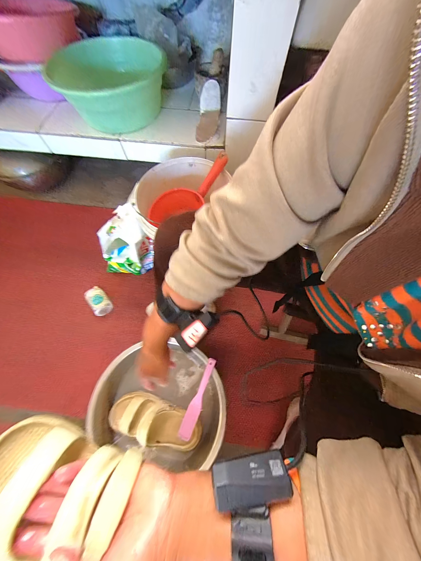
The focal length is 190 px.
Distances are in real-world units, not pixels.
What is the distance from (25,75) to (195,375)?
1.182 m

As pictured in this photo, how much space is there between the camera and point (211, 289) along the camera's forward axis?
0.269 m

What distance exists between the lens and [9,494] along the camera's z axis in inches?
7.93

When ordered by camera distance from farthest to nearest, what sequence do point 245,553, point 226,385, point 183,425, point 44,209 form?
point 44,209 > point 226,385 > point 183,425 > point 245,553

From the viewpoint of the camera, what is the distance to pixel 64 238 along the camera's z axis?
36.39 inches

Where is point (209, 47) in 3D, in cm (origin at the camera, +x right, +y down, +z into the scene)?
(-0.6, -94.4, 78.3)

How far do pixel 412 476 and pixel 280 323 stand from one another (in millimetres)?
551

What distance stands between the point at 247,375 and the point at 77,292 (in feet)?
2.509

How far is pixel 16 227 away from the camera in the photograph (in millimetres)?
885

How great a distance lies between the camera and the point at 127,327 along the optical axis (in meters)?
0.753

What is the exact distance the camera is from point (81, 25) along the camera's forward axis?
0.745m

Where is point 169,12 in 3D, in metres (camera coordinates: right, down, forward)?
(-0.151, -0.977, 0.704)

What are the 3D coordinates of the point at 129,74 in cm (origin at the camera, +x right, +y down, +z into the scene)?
(-30.4, -77.4, 72.6)

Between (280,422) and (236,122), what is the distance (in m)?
0.906

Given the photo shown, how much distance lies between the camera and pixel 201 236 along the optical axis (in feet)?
0.794

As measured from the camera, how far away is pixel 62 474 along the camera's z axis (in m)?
0.213

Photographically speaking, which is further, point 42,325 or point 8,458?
point 42,325

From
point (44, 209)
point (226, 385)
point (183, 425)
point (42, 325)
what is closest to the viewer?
point (183, 425)

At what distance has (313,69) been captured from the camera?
1.604ft

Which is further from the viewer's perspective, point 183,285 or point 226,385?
point 226,385

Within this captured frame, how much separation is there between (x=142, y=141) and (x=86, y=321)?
27.71 inches

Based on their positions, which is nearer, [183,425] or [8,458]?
[8,458]

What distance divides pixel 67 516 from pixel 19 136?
106.0 cm
